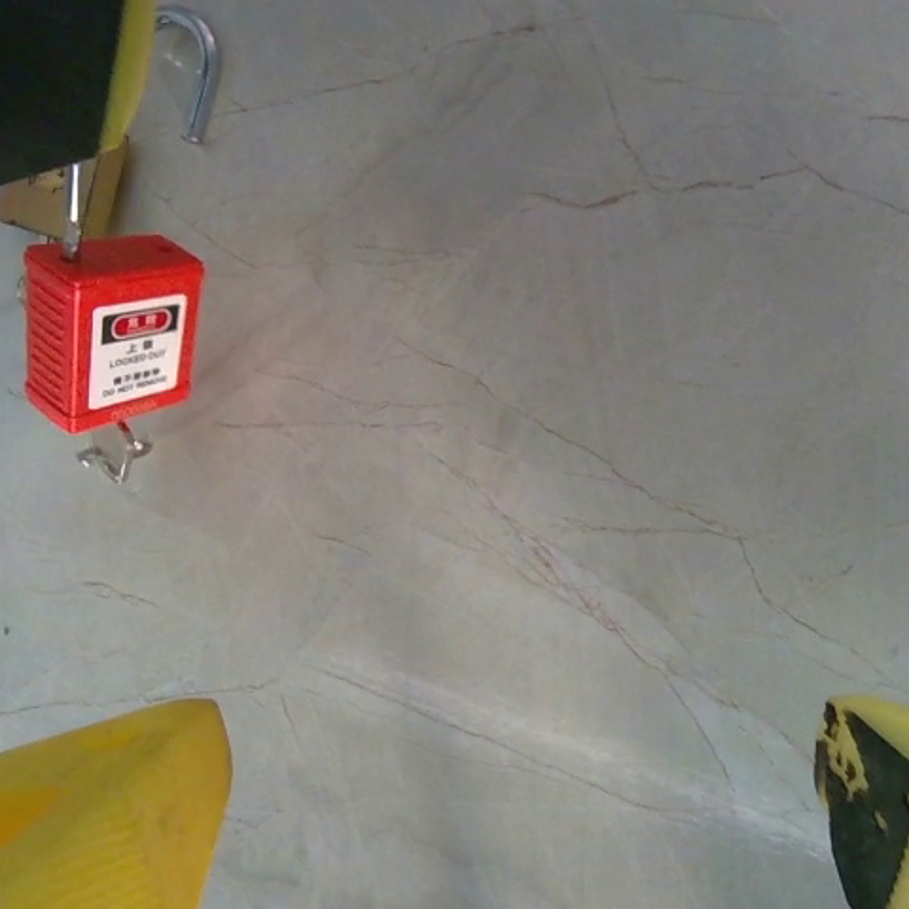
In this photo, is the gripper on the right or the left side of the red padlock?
Right

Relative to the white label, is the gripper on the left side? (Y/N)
N

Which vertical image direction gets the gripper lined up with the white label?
Up

